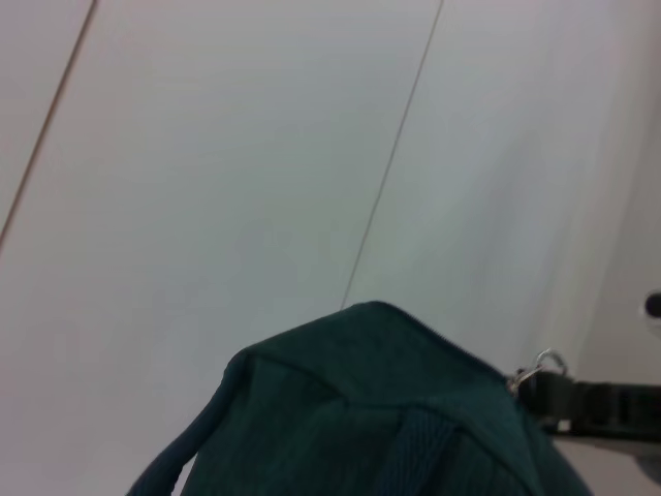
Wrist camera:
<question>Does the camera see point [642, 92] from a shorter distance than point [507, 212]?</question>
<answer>nope</answer>
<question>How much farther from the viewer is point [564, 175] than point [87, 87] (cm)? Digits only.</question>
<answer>77.6</answer>
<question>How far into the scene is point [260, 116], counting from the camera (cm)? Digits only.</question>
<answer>54.1</answer>
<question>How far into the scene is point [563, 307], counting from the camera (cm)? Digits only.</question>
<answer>136.3</answer>
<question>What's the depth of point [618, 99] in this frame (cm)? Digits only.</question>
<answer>136.4</answer>
